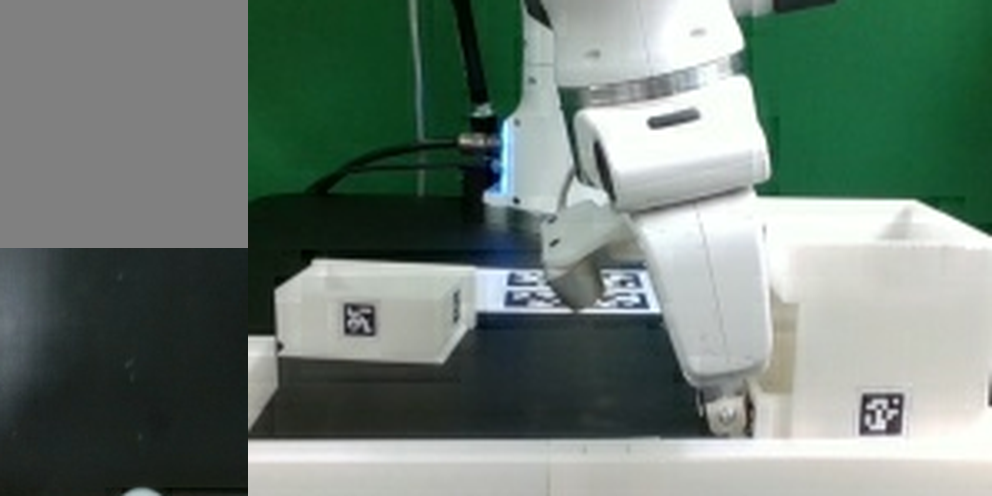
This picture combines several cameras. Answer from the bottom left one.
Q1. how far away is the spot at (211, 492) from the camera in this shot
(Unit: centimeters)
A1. I'd estimate 10.4 centimeters.

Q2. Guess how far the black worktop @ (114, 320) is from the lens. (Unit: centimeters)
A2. About 9.1 centimeters.

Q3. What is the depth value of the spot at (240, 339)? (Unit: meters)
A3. That's 0.094 meters.

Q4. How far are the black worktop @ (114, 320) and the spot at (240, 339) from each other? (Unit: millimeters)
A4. Roughly 36 millimeters in a straight line.

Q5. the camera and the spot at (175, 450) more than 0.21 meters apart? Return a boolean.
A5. false

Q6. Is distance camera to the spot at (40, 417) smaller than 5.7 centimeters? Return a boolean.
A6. false

